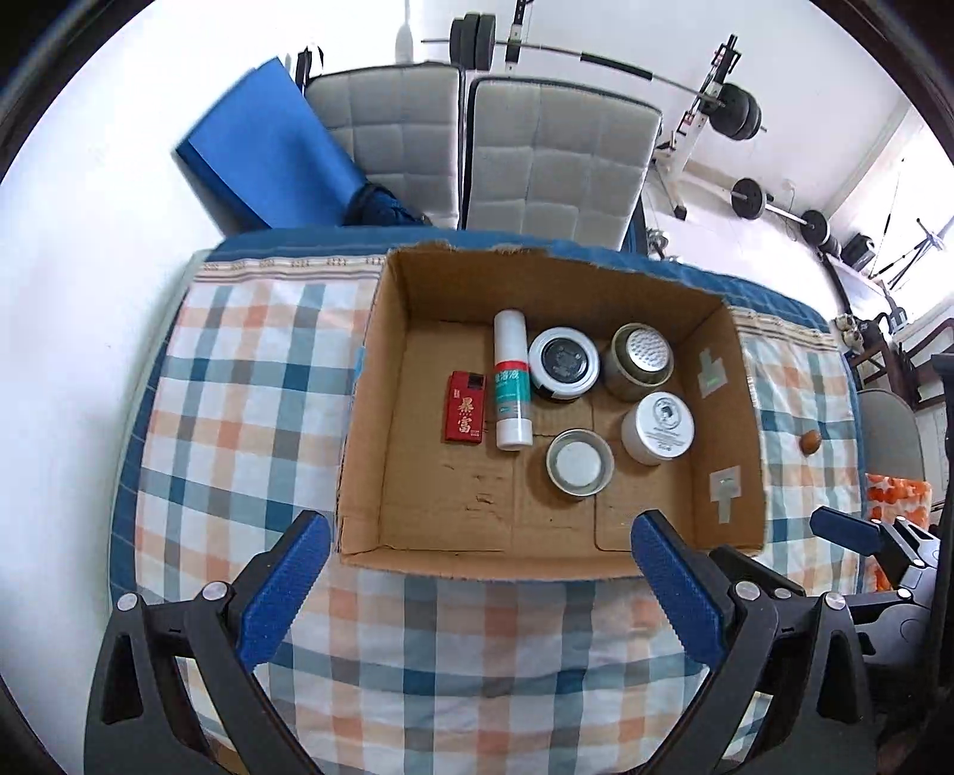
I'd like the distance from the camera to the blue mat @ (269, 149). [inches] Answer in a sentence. The distance from the camera to the blue mat @ (269, 149) is 19 inches.
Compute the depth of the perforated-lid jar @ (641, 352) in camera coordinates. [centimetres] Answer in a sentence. The estimated depth of the perforated-lid jar @ (641, 352) from the camera is 32 centimetres.
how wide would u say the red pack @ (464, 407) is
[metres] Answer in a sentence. The physical width of the red pack @ (464, 407) comes out to 0.04 metres.
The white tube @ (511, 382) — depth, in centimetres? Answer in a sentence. The white tube @ (511, 382) has a depth from the camera of 33 centimetres.
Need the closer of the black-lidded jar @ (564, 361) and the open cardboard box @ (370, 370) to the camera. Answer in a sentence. Between the black-lidded jar @ (564, 361) and the open cardboard box @ (370, 370), the one more in the foreground is the open cardboard box.
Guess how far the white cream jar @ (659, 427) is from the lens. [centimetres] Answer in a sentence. The depth of the white cream jar @ (659, 427) is 32 centimetres.
